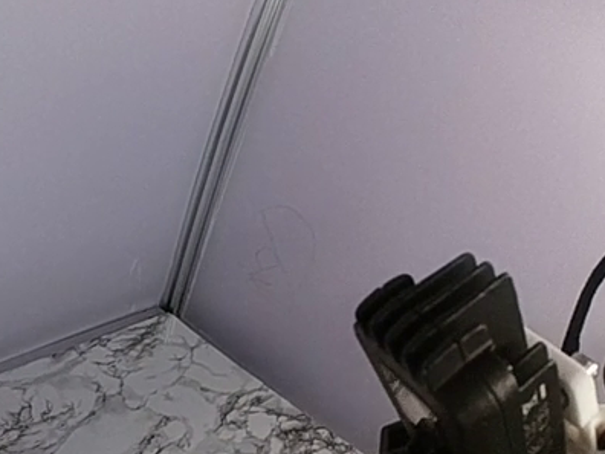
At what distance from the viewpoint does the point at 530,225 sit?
1.925 feet

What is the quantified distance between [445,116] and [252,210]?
0.325 metres

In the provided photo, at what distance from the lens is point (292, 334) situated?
0.777m

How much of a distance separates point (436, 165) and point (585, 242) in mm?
210

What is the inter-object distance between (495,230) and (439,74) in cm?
20.7

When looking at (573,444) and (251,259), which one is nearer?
(573,444)

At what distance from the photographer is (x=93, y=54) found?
1.764ft

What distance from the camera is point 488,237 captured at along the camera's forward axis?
61.5 cm

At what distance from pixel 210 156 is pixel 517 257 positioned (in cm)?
47.2

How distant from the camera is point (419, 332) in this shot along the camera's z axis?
0.081 m

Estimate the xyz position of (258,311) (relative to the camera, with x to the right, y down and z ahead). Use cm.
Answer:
(-6.9, 13.2, 80.6)

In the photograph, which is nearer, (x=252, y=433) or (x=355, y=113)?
(x=252, y=433)

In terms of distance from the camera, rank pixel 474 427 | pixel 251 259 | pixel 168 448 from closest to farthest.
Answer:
pixel 474 427
pixel 168 448
pixel 251 259

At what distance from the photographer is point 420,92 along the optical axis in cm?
63.8

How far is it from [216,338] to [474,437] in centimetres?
81.7

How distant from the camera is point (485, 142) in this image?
0.605 meters

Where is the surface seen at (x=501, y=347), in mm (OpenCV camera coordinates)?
(34, 20, 81)

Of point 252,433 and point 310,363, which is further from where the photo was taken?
point 310,363

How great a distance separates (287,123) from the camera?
2.432 ft

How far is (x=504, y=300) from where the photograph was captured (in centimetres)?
8.2

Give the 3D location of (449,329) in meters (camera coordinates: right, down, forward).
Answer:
(0.024, 0.016, 0.079)

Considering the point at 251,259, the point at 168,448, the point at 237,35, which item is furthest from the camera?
the point at 251,259

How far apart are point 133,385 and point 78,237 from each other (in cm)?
21.2
